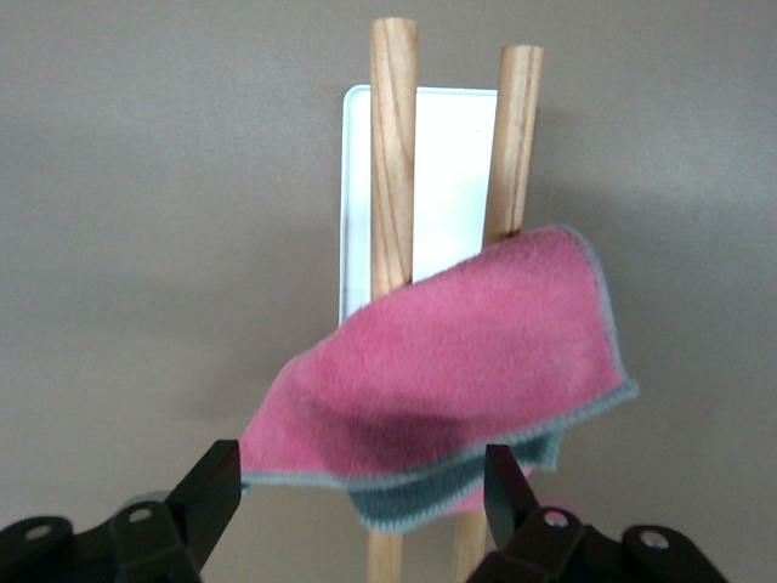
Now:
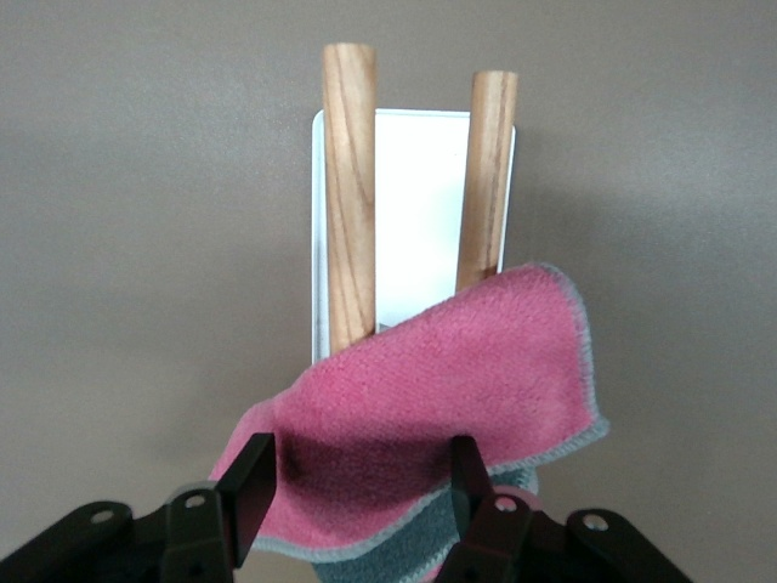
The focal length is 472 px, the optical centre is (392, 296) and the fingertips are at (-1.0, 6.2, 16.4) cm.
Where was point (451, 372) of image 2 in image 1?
[481, 319]
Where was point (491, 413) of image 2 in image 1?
[520, 363]
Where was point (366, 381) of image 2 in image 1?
[405, 324]
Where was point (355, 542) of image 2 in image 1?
[388, 473]
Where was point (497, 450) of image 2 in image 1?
[531, 402]
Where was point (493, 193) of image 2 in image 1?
[519, 158]
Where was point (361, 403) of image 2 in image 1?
[400, 344]
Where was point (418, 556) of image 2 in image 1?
[446, 488]
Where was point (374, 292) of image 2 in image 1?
[412, 245]
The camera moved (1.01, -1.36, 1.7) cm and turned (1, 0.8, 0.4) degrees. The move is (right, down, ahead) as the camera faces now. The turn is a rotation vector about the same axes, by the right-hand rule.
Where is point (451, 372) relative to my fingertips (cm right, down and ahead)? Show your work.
Same point in image 1: (481, 319)
Lens distortion: small
With the camera's turn undone = (481, 319) rotated by (-1, -0.8, -0.4) degrees = (474, 327)
Disparity in y = 327 − 372 = -45 px
Pixels from centre = 327 − 296 = 31 px
Depth = (focal length × move down − pixels from centre × move ahead) / disparity = (472 × (-1.36) − 31 × 1.7) / (-45) = (-641.92 − 52.7) / (-45) = -694.62 / (-45) = 15.4 cm
Right of the camera = (x − centre x) × depth / focal length = (451 − 392) × 15.4 / 472 = 1.9 cm
Down from the camera = (y − centre y) × depth / focal length = (372 − 296) × 15.4 / 472 = 2.5 cm
From the fingertips = (right, down, depth) − fingertips = (1.9, 2.5, 15.4) − (-1.0, 6.2, 16.4) = (2.9, -3.7, -1.0) cm
Would closing now pinch that exact spot? no
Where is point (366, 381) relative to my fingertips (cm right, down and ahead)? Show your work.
Same point in image 1: (405, 324)
Lens distortion: small
With the camera's turn undone = (405, 324) rotated by (-1, -0.8, -0.4) degrees = (399, 332)
Disparity in y = 332 − 381 = -49 px
Pixels from centre = 332 − 296 = 36 px
Depth = (focal length × move down − pixels from centre × move ahead) / disparity = (472 × (-1.36) − 36 × 1.7) / (-49) = (-641.92 − 61.2) / (-49) = -703.12 / (-49) = 14.3 cm
Right of the camera = (x − centre x) × depth / focal length = (366 − 392) × 14.3 / 472 = -0.8 cm
Down from the camera = (y − centre y) × depth / focal length = (381 − 296) × 14.3 / 472 = 2.6 cm
From the fingertips = (right, down, depth) − fingertips = (-0.8, 2.6, 14.3) − (-1.0, 6.2, 16.4) = (0.2, -3.6, -2.1) cm
Would closing now pinch that exact spot? no
